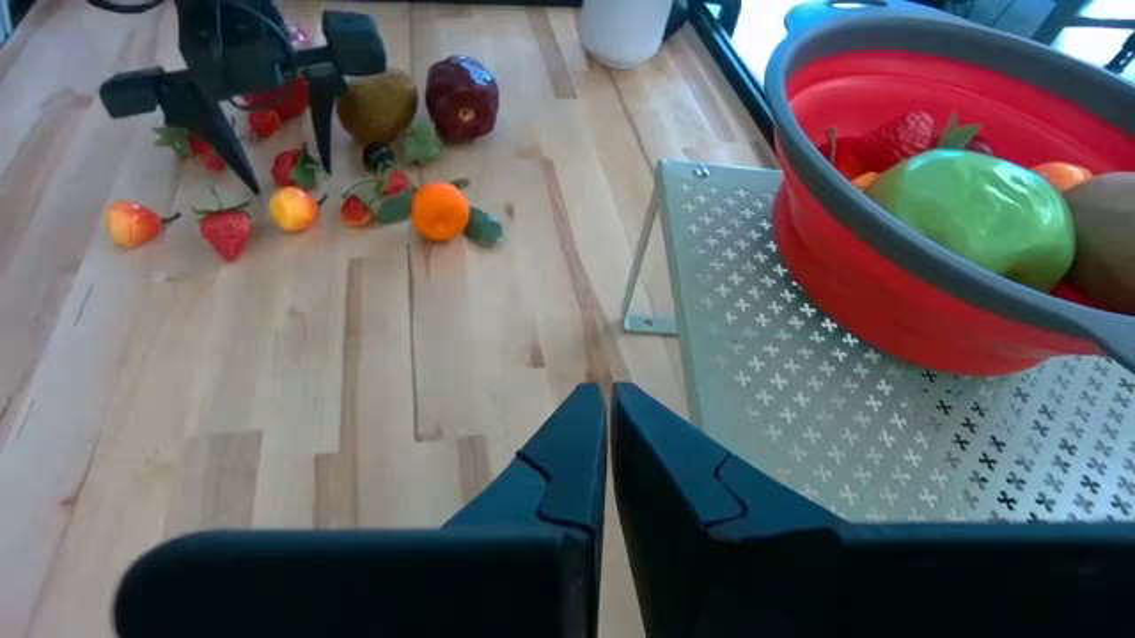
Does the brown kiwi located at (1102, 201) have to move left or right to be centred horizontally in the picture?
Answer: Left.
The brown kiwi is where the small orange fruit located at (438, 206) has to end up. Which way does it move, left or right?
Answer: Right.
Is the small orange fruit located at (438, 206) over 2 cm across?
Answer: Yes.
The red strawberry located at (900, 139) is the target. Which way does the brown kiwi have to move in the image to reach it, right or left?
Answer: Left.
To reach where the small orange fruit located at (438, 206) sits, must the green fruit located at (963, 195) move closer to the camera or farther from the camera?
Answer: Farther.
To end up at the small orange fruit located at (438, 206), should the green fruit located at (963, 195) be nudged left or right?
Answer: Left.
